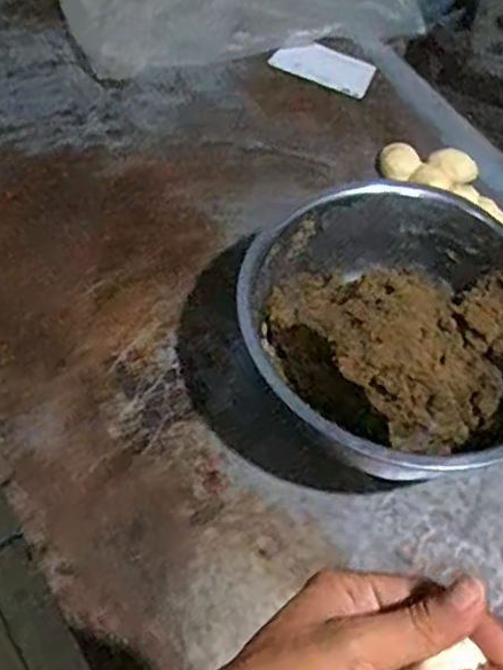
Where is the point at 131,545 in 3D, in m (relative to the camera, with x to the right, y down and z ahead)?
(-0.116, 0.203, 0.731)

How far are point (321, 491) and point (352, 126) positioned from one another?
568 millimetres

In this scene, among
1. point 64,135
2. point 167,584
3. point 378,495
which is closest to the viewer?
point 167,584

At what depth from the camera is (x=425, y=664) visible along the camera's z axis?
0.31 meters

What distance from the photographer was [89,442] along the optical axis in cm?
79.0

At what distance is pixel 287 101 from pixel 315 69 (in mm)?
66

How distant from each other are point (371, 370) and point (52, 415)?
33.8cm

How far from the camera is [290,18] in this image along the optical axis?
3.643ft

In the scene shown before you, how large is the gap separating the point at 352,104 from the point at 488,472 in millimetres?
585

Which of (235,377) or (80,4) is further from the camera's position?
(80,4)

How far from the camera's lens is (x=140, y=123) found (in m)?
1.05

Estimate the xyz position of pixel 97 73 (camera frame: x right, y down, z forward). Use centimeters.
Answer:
(-21.6, -36.7, 104.9)

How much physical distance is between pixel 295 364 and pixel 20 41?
0.66m

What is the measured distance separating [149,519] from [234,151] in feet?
1.73

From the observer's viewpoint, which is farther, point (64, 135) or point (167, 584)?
point (64, 135)

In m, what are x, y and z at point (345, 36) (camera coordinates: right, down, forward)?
(0.145, -0.461, 1.144)

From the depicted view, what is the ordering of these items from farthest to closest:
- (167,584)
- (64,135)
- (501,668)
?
(64,135) > (167,584) > (501,668)

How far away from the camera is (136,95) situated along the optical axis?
1051 millimetres

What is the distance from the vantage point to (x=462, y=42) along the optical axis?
5.926 ft

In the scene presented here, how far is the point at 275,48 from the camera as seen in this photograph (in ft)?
3.63

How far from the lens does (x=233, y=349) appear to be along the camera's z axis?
84.1cm

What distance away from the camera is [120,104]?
41.43 inches

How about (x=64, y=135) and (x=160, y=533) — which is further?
(x=64, y=135)
